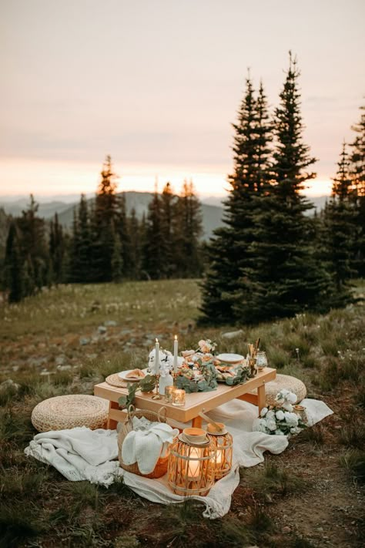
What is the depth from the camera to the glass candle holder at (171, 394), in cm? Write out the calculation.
Edge pixels: (170, 385), (170, 401)
True span across the view ≈ 17.7 cm
Apparent span = 401 - 385 = 16 px
Focal length ≈ 430 px
Depth = focal length · true span / apparent span = 430 · 17.7 / 16 = 475.7 cm
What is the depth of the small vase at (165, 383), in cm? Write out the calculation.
Edge pixels: (165, 374), (164, 394)
True span across the view ≈ 23.0 cm
Apparent span = √((165 - 164)² + (394 - 374)²) = 20 px
Depth = focal length · true span / apparent span = 430 · 23.0 / 20 = 494.5 cm
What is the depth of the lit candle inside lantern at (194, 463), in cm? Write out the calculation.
Edge pixels: (196, 447), (193, 478)
True span across the view ≈ 28.8 cm
Apparent span = √((196 - 193)² + (478 - 447)²) = 31 px
Depth = focal length · true span / apparent span = 430 · 28.8 / 31 = 399.5 cm
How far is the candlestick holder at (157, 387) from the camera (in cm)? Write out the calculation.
Edge pixels: (158, 373), (157, 400)
True span across the view ≈ 30.9 cm
Apparent span = √((158 - 157)² + (400 - 373)²) = 27 px
Depth = focal length · true span / apparent span = 430 · 30.9 / 27 = 492.1 cm
